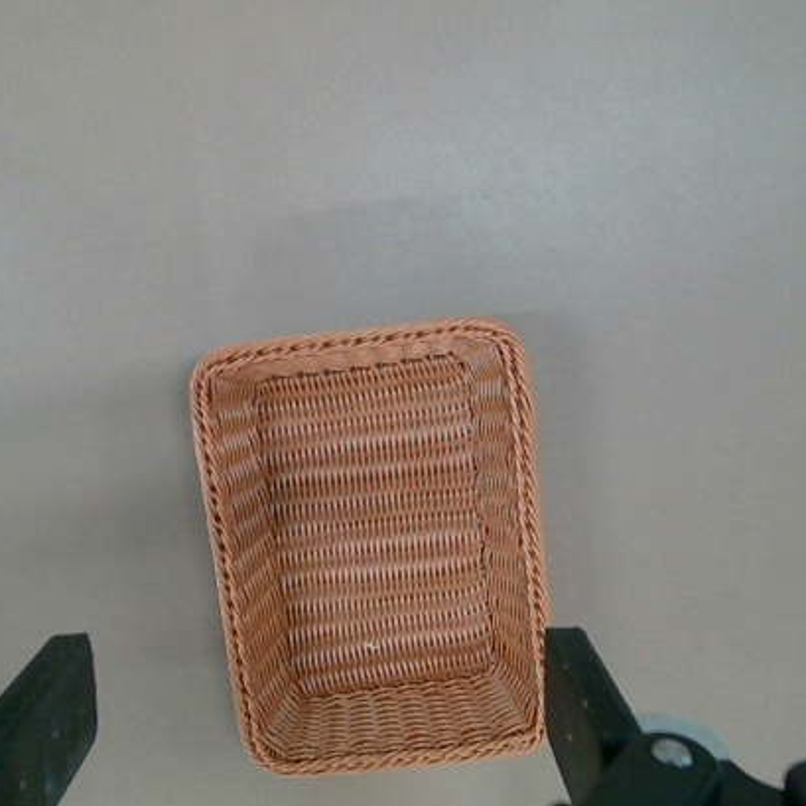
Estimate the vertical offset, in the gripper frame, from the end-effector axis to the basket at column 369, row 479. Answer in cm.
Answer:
8.3 cm down.
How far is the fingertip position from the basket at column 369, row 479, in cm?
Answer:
Approx. 44.8 cm.
